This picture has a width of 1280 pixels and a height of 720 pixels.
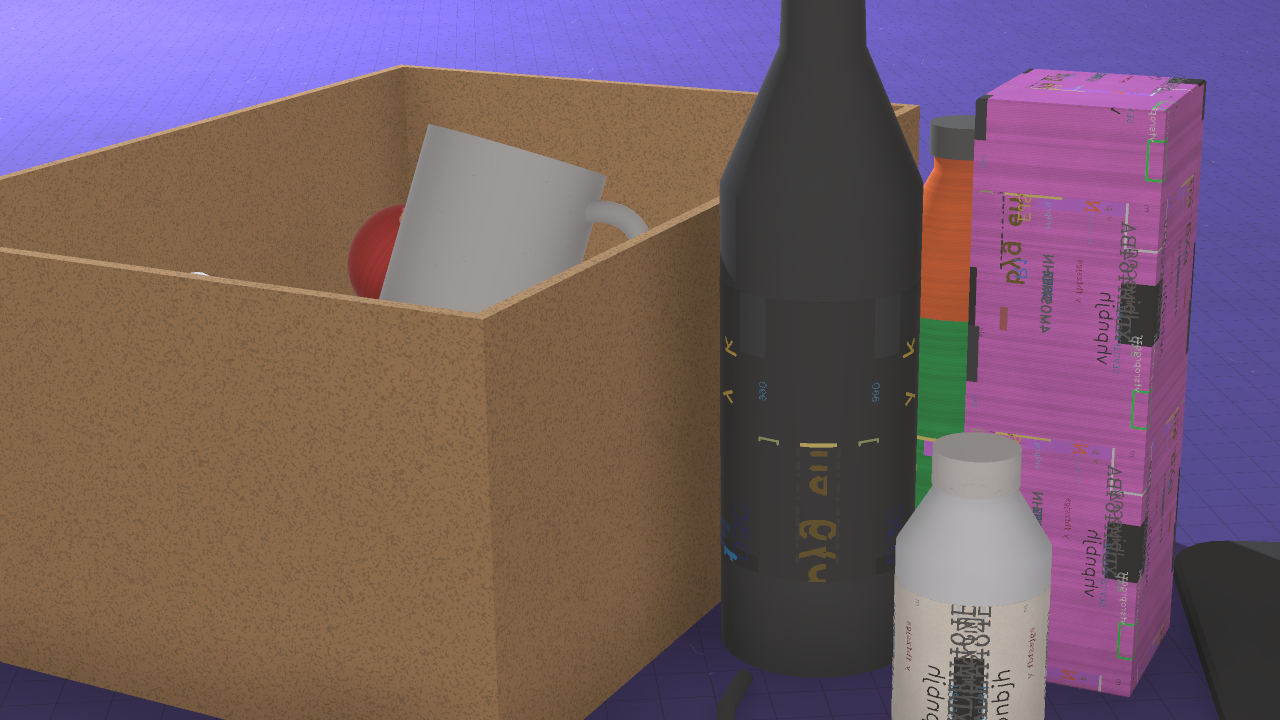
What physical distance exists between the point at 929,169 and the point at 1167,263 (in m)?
0.912

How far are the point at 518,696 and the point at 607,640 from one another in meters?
0.065

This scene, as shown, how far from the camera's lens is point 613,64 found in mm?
2146

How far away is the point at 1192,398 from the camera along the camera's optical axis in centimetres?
111.4

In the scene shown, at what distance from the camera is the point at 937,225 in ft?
2.831

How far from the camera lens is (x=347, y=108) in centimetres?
109.7

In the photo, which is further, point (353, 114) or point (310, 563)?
point (353, 114)

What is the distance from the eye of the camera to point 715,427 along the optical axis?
2.777 feet

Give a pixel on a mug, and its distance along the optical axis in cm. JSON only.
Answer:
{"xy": [492, 222], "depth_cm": 89.8}

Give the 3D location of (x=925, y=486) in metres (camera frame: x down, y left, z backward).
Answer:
(0.054, -0.121, -0.887)

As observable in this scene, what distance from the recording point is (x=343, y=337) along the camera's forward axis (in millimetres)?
703

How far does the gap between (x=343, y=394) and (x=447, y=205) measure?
0.209 m

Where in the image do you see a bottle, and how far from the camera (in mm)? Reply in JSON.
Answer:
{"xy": [971, 591], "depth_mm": 699}

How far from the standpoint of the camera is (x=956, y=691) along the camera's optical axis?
2.332ft

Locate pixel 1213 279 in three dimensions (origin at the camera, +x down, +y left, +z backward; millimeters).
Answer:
(-51, -366, -1336)

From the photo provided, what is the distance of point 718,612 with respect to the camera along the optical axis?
863 mm

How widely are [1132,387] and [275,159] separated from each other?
47.9cm

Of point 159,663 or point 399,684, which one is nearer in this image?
point 399,684

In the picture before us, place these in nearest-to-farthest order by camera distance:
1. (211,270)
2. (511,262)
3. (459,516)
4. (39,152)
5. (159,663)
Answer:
(459,516), (159,663), (511,262), (211,270), (39,152)
